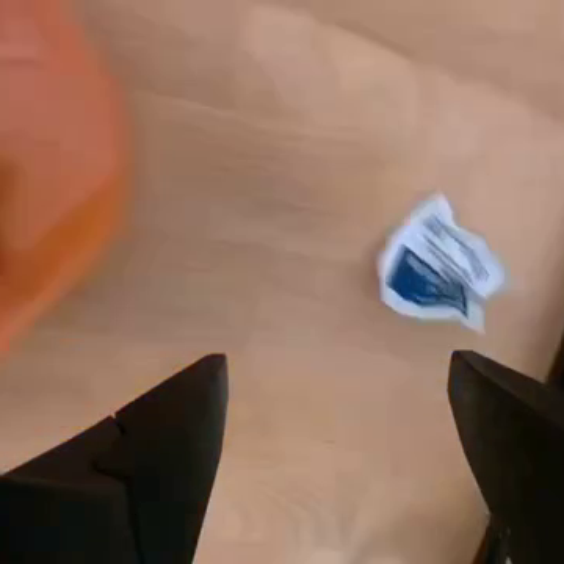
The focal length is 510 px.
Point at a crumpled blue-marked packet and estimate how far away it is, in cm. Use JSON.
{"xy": [439, 273], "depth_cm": 20.2}
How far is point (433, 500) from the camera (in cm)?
24.3
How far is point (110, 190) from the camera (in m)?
0.181
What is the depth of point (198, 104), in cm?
17.6
